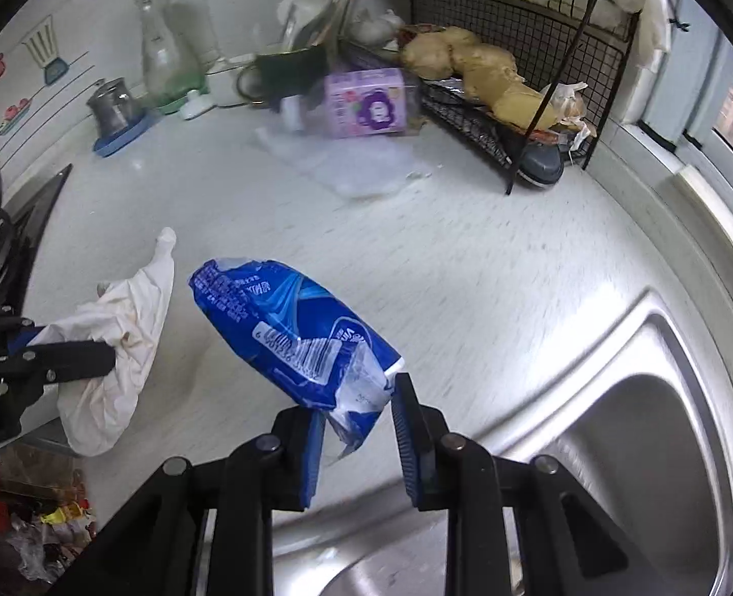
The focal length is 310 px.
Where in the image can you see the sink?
(637, 440)

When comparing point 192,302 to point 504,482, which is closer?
point 504,482

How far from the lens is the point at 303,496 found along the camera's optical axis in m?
0.065

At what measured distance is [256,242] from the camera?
269mm

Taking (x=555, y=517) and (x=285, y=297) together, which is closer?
(x=555, y=517)

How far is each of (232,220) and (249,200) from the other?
0.092ft

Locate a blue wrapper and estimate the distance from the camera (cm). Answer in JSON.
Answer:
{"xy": [286, 333], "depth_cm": 10.3}

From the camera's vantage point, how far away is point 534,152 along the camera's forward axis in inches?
10.63

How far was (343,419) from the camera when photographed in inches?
4.03

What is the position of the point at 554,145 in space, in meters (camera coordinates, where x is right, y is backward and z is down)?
(0.212, -0.275, -0.172)

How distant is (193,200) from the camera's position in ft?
0.995

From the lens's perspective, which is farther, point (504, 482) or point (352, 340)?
point (352, 340)

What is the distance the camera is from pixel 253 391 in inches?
8.07

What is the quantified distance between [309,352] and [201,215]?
0.877 feet

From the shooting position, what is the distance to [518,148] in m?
0.259

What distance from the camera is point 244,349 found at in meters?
0.102

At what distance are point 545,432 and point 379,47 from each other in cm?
44.8

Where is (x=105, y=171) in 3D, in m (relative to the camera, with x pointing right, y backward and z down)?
(-0.465, -0.377, -0.231)

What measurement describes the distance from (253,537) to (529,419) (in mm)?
200
